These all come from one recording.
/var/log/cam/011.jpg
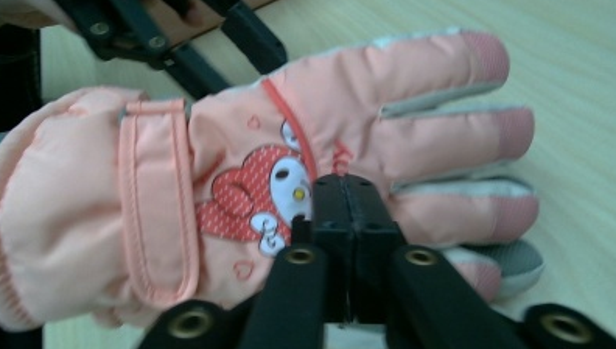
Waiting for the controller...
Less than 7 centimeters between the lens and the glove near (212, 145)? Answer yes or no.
No.
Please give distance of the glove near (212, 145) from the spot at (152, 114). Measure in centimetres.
2.4 centimeters.
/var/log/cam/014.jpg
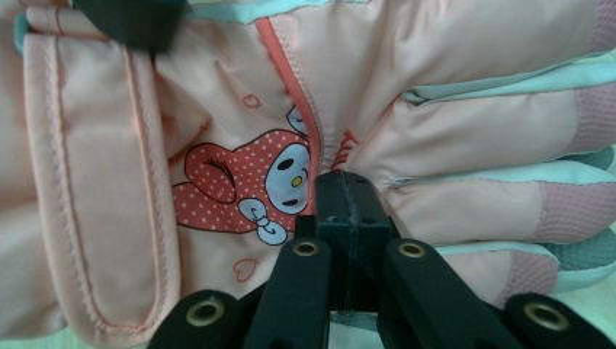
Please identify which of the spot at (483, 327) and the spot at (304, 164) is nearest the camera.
The spot at (483, 327).
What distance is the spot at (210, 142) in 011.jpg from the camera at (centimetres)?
12.1 centimeters.
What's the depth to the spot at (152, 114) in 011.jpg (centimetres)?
12.1 centimeters.
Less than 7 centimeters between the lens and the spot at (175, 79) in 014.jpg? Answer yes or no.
No.
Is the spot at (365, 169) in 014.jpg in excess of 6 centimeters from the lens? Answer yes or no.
Yes.
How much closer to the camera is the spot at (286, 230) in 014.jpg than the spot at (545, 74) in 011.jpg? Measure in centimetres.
9.4 centimeters.
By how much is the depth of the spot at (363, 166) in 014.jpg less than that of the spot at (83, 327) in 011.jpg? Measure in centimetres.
5.8 centimeters.
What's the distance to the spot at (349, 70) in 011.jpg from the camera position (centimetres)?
12.7 centimeters.
